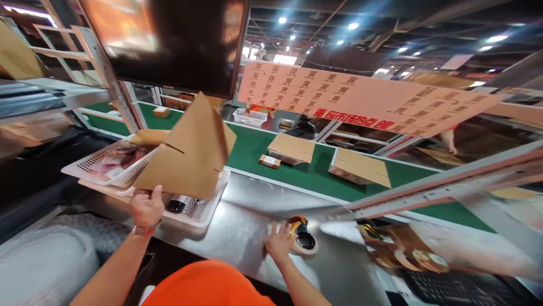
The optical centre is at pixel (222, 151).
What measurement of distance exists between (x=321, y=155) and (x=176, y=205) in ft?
4.628

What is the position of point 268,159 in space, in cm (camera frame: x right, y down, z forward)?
(36.4, 7.9, 106.0)

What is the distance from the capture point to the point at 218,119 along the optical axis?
0.527m

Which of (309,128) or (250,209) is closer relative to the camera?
(250,209)

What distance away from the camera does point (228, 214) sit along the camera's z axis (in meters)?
0.725

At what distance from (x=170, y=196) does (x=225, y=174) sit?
331 millimetres

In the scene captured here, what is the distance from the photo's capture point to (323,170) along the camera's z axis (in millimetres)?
1161

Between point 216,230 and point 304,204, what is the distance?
0.582 metres

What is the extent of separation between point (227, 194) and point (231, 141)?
45.2cm

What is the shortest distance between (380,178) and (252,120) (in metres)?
1.282

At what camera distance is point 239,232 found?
64.9 centimetres

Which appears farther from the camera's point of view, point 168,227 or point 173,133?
point 168,227

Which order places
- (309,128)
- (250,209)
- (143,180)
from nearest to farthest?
(143,180), (250,209), (309,128)

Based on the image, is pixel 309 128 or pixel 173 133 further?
pixel 309 128

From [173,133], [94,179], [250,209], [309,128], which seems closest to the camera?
[173,133]

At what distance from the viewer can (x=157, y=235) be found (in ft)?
2.022

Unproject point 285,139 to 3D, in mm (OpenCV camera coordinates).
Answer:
(595, -158, 1268)

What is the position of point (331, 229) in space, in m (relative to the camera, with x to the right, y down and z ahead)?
(0.609, 0.571, 0.744)

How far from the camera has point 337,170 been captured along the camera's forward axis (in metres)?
1.069

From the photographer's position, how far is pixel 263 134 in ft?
4.391

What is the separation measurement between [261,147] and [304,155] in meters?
0.367

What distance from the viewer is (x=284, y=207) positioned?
32.33 inches

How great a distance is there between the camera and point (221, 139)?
1.851 ft
